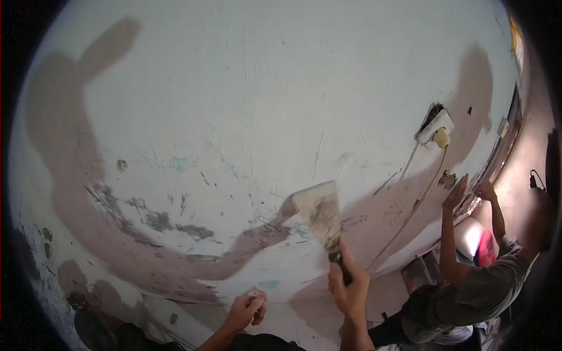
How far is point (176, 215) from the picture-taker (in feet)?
0.953

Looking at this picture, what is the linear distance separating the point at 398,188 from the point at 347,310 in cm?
28.3

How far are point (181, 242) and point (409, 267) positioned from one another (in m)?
1.876

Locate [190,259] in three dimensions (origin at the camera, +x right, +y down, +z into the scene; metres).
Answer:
(-0.278, 0.252, 0.435)

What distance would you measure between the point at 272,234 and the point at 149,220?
0.276 m

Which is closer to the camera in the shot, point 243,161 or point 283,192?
point 243,161

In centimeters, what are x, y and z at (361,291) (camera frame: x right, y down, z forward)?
(13.0, 20.0, 23.9)

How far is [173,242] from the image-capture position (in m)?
0.364

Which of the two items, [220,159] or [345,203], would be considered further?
[345,203]

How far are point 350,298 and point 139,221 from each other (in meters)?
0.453

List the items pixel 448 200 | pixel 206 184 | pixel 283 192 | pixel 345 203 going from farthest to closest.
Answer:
pixel 448 200 > pixel 345 203 > pixel 283 192 > pixel 206 184

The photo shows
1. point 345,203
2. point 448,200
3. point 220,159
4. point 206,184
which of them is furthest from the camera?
point 448,200

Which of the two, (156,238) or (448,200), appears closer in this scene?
(156,238)

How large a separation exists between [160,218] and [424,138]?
529 millimetres

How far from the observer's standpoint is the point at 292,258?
19.48 inches

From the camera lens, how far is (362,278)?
240 mm

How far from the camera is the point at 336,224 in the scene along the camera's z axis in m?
0.285

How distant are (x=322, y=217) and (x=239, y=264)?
1.115 feet

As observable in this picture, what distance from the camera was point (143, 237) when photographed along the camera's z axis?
13.07 inches

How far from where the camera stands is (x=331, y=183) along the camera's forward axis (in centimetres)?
29.1

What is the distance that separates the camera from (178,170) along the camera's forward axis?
22.6 centimetres

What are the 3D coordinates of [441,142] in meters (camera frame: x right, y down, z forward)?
(0.284, -0.056, 0.229)

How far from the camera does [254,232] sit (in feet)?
1.190
